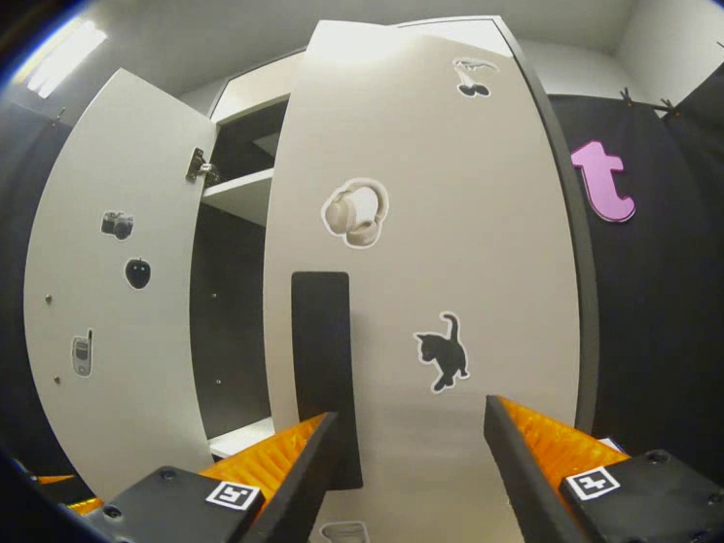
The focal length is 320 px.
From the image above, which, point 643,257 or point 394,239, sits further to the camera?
point 643,257

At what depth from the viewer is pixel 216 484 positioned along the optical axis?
7.0 centimetres

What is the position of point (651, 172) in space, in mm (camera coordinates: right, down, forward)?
(781, -325, 536)

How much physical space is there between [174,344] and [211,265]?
0.15m

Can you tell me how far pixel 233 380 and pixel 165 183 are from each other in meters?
0.37

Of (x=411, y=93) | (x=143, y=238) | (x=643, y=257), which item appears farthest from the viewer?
(x=643, y=257)

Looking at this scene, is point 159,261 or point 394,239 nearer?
point 394,239

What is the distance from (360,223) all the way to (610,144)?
86.4 centimetres

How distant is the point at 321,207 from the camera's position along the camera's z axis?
0.24 meters

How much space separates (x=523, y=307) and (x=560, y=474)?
158 millimetres

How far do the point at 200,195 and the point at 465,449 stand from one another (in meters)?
0.48

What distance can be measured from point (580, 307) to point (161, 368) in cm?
47.4

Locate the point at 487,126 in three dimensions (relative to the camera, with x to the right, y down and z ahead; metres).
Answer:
(0.108, -0.150, 0.235)

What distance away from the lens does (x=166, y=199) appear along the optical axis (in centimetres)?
35.3

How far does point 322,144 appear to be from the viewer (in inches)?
9.70

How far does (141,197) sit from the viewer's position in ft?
1.03

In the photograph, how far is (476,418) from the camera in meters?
0.20

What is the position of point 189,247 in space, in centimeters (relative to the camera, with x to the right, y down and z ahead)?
(-24.9, -3.9, 39.8)

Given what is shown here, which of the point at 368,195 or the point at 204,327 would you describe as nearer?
the point at 368,195

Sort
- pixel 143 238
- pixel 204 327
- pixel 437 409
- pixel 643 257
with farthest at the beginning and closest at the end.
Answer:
pixel 643 257, pixel 204 327, pixel 143 238, pixel 437 409

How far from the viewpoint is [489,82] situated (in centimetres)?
24.6

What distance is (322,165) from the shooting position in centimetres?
24.2

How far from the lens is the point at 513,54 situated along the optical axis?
0.25 m
